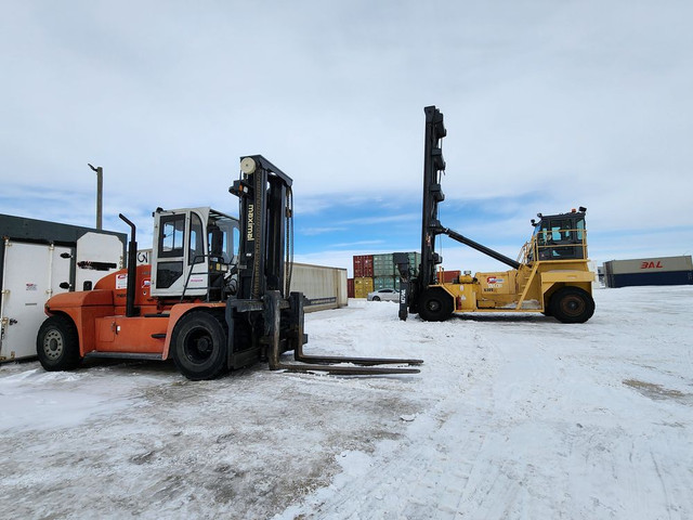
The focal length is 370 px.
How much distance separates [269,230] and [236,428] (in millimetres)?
3947

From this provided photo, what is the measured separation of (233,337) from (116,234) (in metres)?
6.25

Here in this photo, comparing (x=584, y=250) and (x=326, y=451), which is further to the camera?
(x=584, y=250)

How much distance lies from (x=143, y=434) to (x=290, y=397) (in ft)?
5.51

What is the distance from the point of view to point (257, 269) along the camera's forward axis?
614 centimetres

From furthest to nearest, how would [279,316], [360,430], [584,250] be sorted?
[584,250], [279,316], [360,430]

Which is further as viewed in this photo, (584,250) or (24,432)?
(584,250)

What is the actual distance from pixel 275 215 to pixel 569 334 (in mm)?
8448

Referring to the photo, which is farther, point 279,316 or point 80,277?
point 80,277

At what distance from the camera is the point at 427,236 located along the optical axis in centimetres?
1465

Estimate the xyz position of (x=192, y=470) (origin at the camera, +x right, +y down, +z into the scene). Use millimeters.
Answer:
(-1177, 1606, 2814)

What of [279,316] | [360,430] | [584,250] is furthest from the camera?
[584,250]

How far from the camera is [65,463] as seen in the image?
299 cm

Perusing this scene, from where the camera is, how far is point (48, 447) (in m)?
3.29

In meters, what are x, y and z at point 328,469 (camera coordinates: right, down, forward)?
(-0.13, 1.58, 2.78)

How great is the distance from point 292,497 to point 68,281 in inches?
345

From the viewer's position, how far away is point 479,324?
1261 centimetres

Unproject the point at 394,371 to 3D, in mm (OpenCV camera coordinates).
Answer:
(739, 1703, 5664)

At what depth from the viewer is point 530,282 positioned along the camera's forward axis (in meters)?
12.9

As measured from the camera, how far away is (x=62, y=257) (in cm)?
853

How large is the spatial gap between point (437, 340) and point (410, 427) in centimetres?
580

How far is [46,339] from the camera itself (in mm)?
6812

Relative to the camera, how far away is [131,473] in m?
2.78
